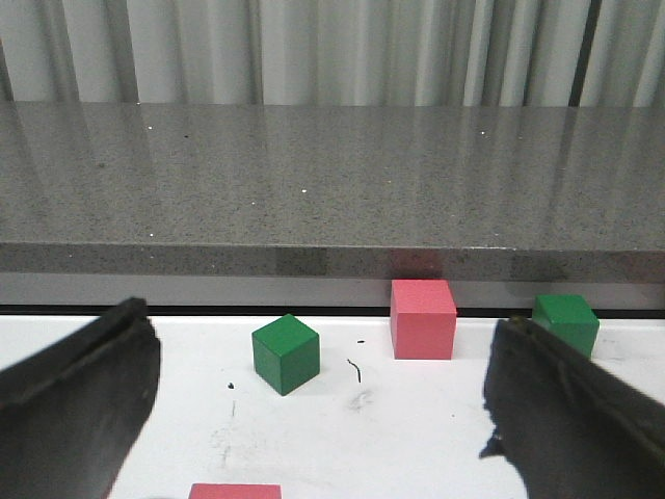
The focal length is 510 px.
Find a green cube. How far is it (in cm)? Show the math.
Location: (287, 358)
Opposite edges: (269, 324), (305, 381)
Span in pixels = √((305 − 269)² + (381 − 324)²) = 67 px
Actual span ≈ 6.6 cm
Distance from the camera = focal length × actual span ÷ span in pixels = 510 × 6.6 ÷ 67 = 50.2 cm
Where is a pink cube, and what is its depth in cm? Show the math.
Location: (423, 311)
Opposite edges: (423, 280), (423, 359)
Span in pixels = 359 − 280 = 79 px
Actual span ≈ 8.2 cm
Distance from the camera = focal length × actual span ÷ span in pixels = 510 × 8.2 ÷ 79 = 52.9 cm
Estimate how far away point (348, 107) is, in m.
1.10
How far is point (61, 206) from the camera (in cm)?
64.2
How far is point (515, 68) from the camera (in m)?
1.10
